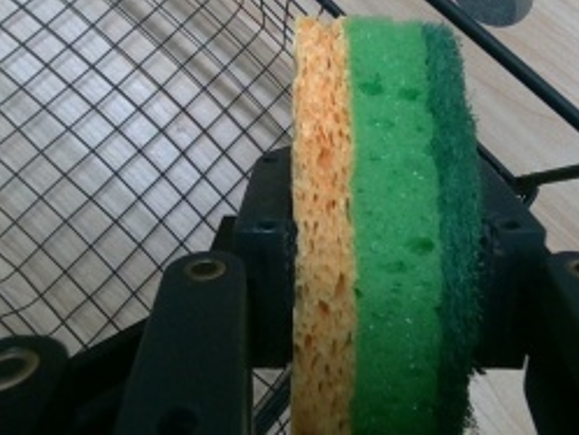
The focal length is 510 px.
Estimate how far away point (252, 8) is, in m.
0.231
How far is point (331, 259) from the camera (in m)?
0.072
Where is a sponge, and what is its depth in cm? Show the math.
Pixel: (384, 173)
Endpoints: (298, 225), (480, 225)
Size in the image = 480 - 298 = 182 px
Actual size: about 2.6 cm
Distance from the camera = focal length * actual size / size in the image = 510 * 2.6 / 182 = 7.3 cm
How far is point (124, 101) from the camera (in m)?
0.210
